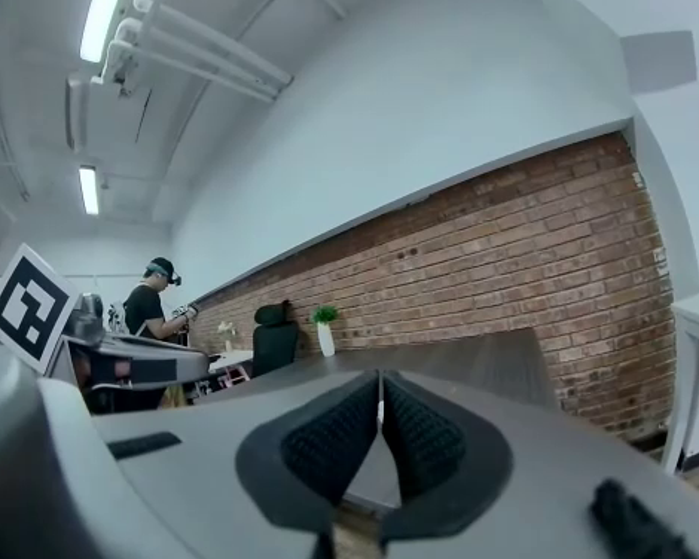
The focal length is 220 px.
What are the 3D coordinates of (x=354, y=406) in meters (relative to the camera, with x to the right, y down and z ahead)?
(0.001, 0.058, 0.096)

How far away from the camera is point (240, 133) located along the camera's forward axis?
76.29 inches

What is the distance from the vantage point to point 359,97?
1.037 meters

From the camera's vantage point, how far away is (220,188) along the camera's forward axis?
85.27 inches

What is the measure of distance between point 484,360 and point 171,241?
5.123 meters

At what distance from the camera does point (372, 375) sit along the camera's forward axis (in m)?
0.109

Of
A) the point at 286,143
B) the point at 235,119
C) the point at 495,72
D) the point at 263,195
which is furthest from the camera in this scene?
the point at 235,119

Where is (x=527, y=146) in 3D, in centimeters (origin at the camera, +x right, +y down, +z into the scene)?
(64.2, -48.7, 58.5)

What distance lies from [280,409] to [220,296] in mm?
2262

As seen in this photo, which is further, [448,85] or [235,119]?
[235,119]

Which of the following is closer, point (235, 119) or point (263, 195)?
point (263, 195)

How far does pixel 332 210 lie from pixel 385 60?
3.048 feet

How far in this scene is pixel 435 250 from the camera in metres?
0.982

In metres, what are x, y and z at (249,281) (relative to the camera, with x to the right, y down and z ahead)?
(-0.935, 0.029, 2.043)

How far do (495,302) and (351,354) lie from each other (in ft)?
2.501

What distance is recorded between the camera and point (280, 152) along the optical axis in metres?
1.483

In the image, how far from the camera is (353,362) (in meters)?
1.035

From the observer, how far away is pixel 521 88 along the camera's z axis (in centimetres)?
54.9

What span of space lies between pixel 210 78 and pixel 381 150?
1.633 metres

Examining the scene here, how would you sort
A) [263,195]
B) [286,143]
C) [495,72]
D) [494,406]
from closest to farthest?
[494,406] < [495,72] < [286,143] < [263,195]

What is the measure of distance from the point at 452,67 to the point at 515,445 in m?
1.345

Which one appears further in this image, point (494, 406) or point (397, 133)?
point (397, 133)

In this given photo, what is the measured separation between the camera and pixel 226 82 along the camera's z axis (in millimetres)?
1323
